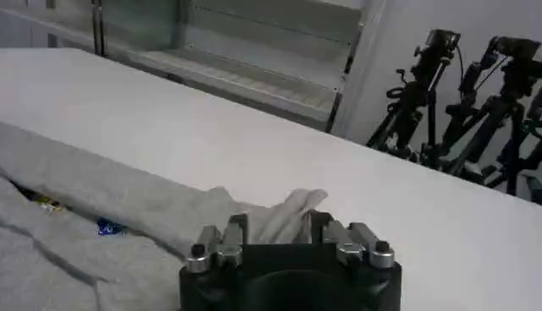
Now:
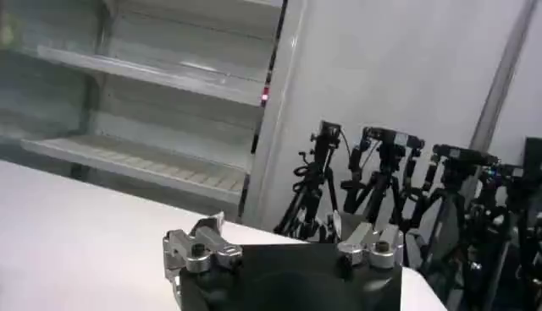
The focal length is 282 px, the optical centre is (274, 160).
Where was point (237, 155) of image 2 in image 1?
[324, 73]
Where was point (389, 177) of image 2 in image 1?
[513, 104]
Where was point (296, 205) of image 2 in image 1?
[388, 128]
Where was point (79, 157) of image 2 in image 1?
[174, 68]
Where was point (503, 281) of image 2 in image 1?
out of view
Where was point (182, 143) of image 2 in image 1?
[267, 58]
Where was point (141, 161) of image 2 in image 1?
[229, 75]
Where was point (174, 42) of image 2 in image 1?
out of view
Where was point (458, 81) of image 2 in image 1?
out of view
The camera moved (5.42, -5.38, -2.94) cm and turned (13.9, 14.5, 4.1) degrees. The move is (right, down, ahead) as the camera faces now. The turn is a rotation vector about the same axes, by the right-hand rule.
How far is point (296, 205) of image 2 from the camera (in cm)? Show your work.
In image 1: (388, 128)
Lens distortion: small
Without the rotation = (388, 128) rotated by (-13.9, -14.5, -4.1) degrees = (311, 192)
Shift in x = 311 − 296 = 15 px
Pixels from centre = 311 − 274 = 37 px
Depth = (focal length × move right − pixels from centre × move ahead) / shift = (282 × 5.42 − 37 × (-2.94)) / 15 = (1528.44 − (-108.78)) / 15 = 1637.22 / 15 = 109.1 cm
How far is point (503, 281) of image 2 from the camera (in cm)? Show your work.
In image 1: out of view, so can't triangulate
Estimated depth ≈ 102.9 cm
